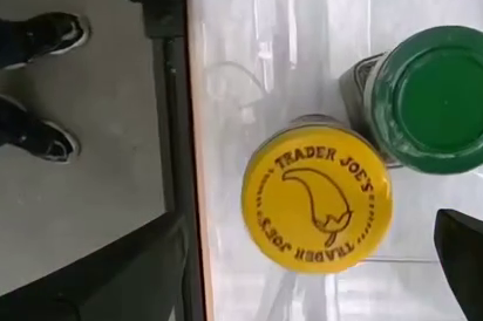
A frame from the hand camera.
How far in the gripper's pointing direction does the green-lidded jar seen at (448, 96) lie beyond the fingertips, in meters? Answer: 0.014 meters
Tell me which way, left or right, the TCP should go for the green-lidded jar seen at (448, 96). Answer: Right
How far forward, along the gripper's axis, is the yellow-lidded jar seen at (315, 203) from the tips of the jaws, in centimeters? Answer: 1.0 centimeters
